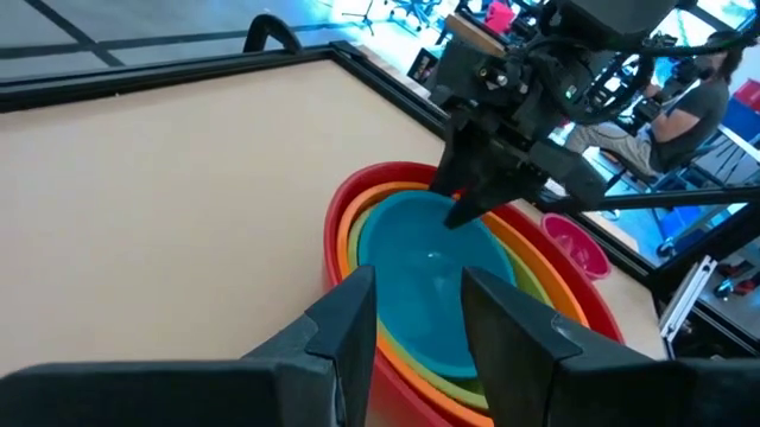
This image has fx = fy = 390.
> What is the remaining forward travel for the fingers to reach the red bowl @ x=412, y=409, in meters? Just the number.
0.052
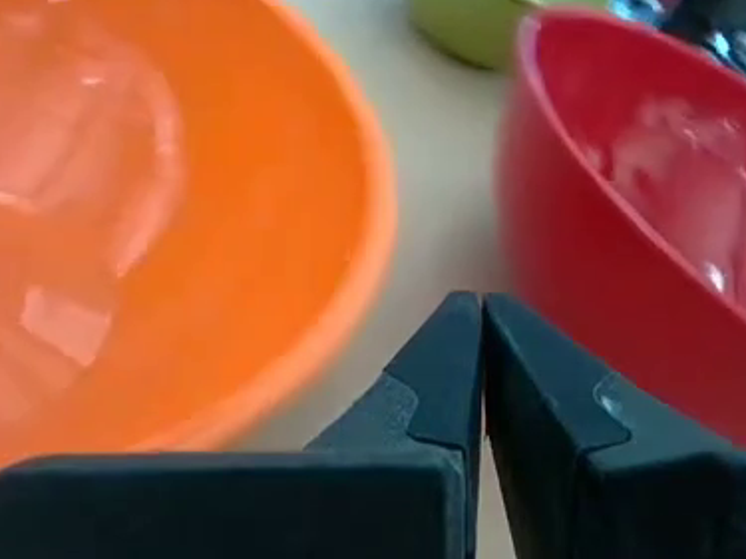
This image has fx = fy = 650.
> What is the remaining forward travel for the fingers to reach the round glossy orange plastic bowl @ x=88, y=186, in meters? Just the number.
0.125
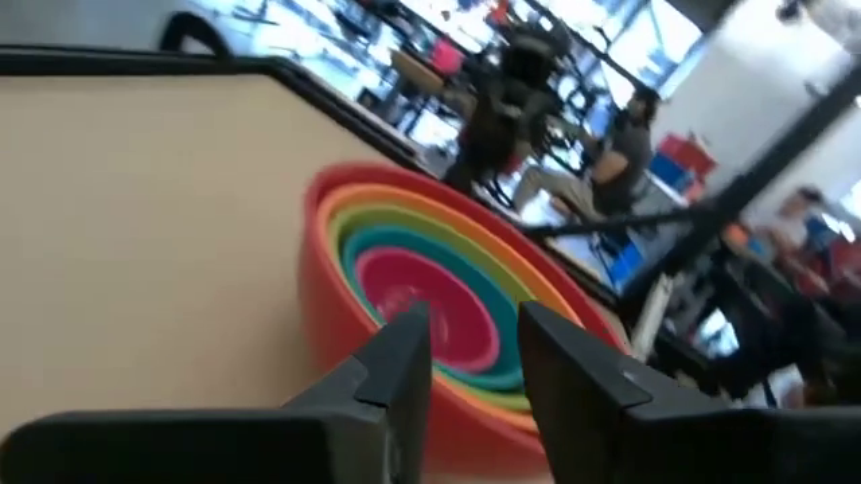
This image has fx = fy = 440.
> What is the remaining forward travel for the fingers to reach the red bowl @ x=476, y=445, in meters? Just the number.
0.059
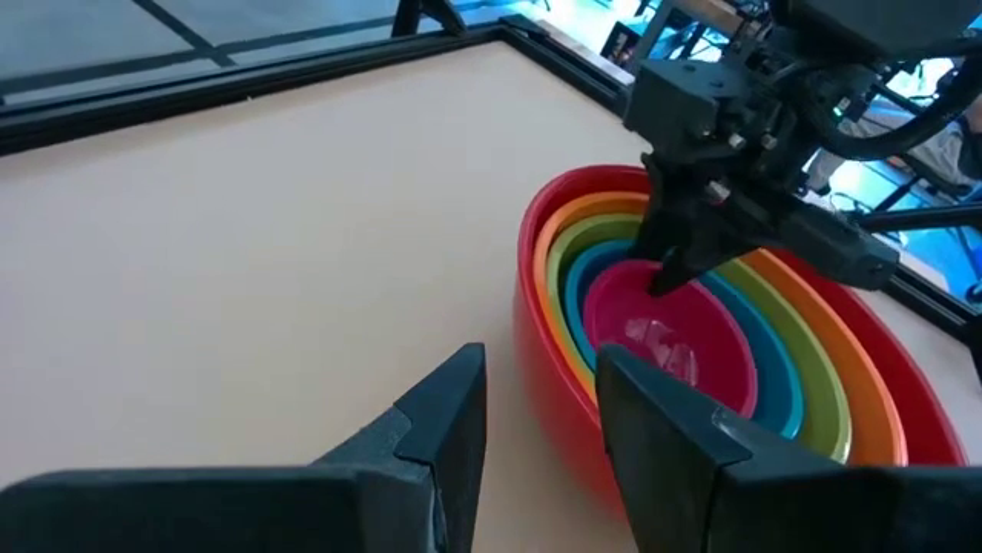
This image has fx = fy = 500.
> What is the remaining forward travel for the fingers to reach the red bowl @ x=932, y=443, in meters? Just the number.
0.123
